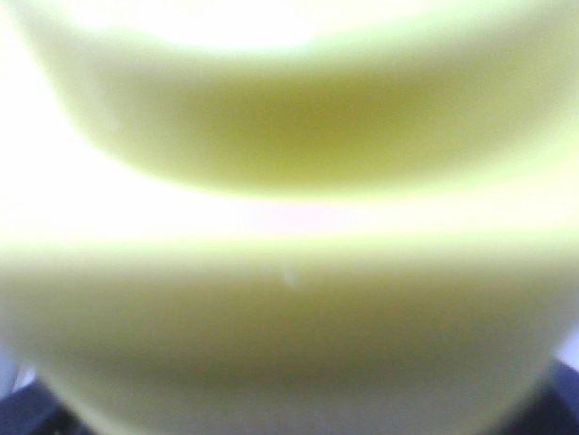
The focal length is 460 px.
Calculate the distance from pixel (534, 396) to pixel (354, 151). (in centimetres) 14.4 centimetres.
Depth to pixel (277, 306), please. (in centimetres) 17.7 centimetres.
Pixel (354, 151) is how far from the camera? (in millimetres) 206 millimetres.
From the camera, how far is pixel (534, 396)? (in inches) 2.9 inches.
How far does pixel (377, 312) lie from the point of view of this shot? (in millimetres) 175 millimetres.
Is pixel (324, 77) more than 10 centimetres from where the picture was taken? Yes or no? Yes.
